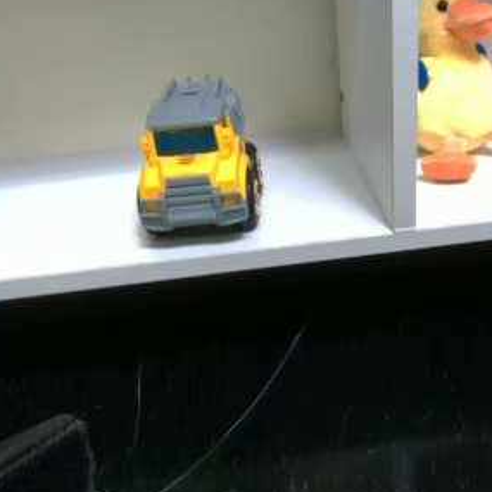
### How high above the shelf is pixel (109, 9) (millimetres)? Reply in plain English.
It's 100 mm up.

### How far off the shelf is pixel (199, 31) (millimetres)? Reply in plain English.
Its height is 79 mm.

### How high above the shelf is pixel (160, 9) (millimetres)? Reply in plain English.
It's 96 mm up.

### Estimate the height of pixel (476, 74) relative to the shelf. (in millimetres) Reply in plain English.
Its height is 54 mm.

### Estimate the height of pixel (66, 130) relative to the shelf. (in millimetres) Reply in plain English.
It's 19 mm up.

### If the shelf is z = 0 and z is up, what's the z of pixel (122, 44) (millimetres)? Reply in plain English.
Its height is 76 mm.

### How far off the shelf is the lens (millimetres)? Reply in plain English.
The camera is at 147 mm.

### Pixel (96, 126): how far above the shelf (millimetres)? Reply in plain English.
Its height is 19 mm.

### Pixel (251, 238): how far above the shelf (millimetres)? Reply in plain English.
Its height is 0 mm.

